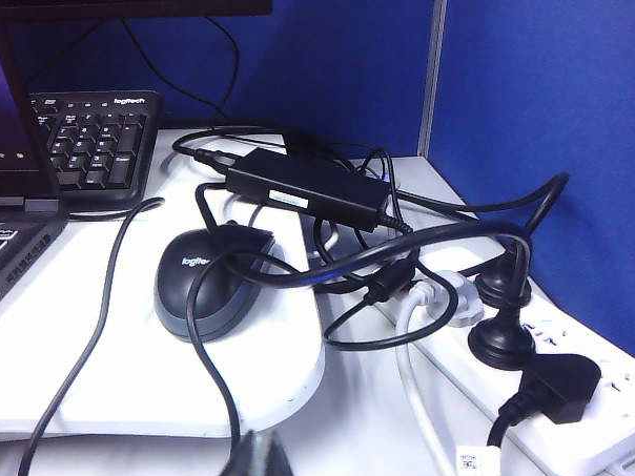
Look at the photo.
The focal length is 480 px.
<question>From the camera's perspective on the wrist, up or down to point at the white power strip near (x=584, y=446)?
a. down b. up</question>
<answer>a. down</answer>
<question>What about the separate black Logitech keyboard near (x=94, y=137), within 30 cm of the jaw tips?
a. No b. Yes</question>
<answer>a. No</answer>
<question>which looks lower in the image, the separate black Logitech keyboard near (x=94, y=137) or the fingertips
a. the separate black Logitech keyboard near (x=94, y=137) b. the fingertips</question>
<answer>b. the fingertips</answer>
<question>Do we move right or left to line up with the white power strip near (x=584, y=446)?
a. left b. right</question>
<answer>b. right</answer>
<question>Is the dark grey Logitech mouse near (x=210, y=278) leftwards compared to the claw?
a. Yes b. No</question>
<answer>a. Yes</answer>
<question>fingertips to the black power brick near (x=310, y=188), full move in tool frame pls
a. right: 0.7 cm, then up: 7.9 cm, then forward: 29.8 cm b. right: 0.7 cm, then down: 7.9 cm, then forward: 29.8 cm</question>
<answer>b. right: 0.7 cm, then down: 7.9 cm, then forward: 29.8 cm</answer>
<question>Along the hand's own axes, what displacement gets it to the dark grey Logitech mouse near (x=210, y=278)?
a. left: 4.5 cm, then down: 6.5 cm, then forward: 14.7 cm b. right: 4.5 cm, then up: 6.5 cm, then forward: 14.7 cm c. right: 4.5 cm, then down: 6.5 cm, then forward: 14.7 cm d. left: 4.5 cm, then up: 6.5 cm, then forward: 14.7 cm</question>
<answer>a. left: 4.5 cm, then down: 6.5 cm, then forward: 14.7 cm</answer>
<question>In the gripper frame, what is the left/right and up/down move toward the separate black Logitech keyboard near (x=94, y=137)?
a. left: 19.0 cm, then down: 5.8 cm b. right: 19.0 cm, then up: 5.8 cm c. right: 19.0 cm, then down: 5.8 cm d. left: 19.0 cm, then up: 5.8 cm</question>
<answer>a. left: 19.0 cm, then down: 5.8 cm</answer>
